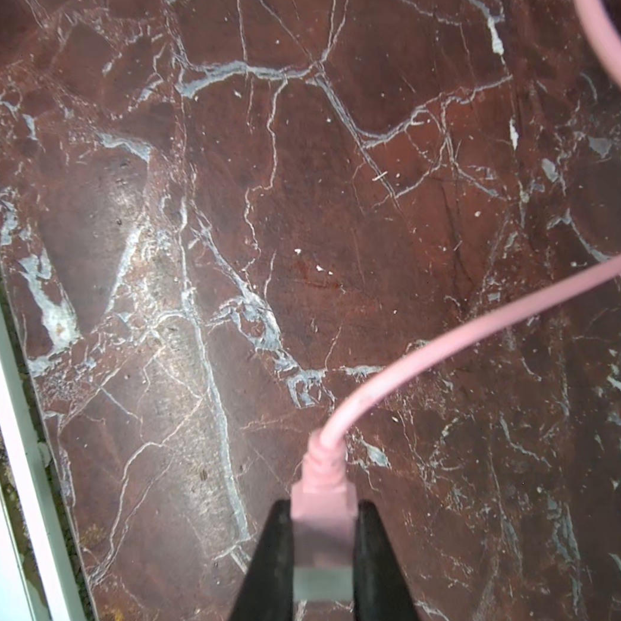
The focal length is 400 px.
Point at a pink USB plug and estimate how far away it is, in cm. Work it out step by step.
Pixel: (325, 502)
Opposite edges: (291, 516), (357, 516)
Size in the image = 357 − 291 = 66 px
Real size ≈ 1.4 cm
Depth = focal length × real size ÷ size in the image = 400 × 1.4 ÷ 66 = 8.5 cm
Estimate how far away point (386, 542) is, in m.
0.076
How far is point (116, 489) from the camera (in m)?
0.221
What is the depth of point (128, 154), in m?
0.228
